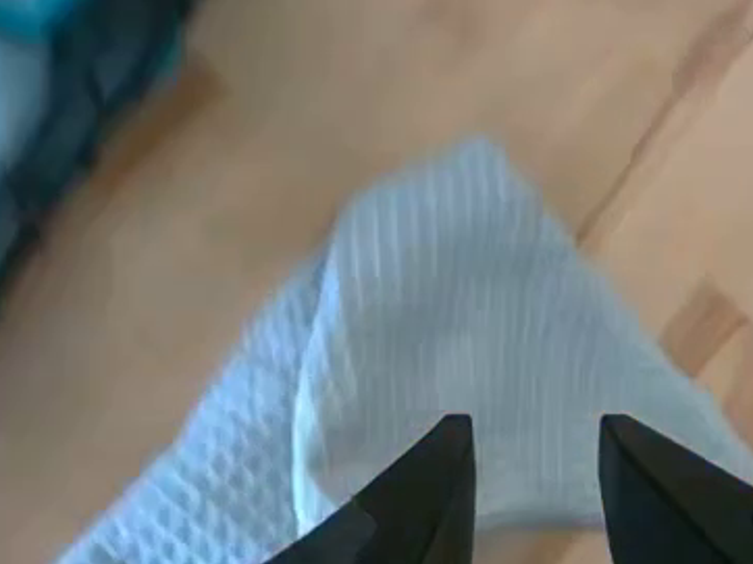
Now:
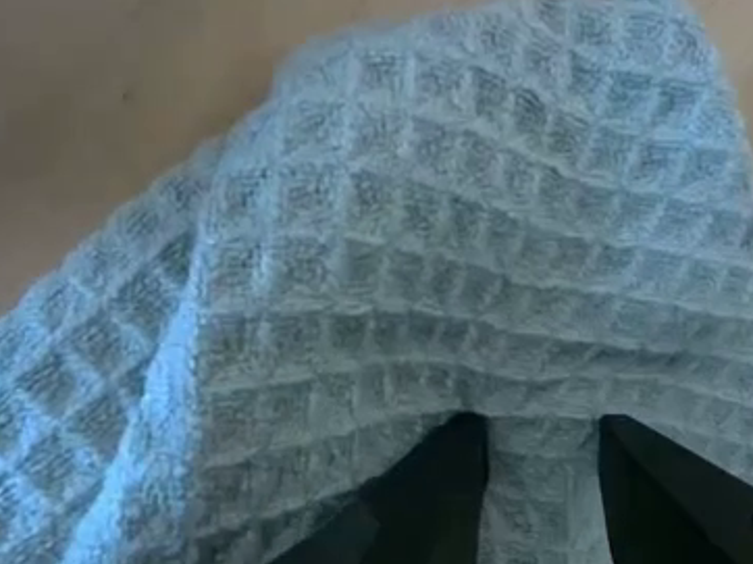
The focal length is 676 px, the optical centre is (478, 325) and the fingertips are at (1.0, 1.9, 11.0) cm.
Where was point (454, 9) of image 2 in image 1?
[402, 172]
